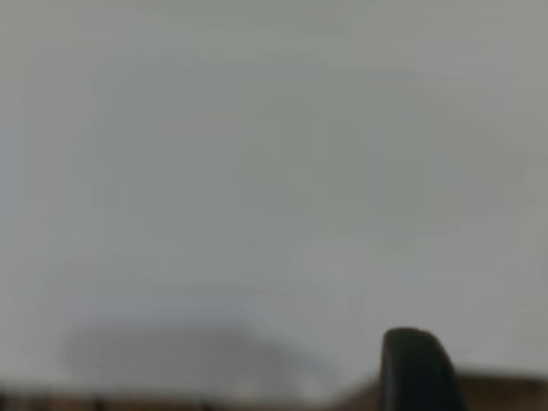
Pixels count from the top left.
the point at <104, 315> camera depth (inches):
18
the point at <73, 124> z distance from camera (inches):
19
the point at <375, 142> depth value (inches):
19
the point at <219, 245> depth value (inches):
18
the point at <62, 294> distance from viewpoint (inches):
18
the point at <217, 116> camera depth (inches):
19
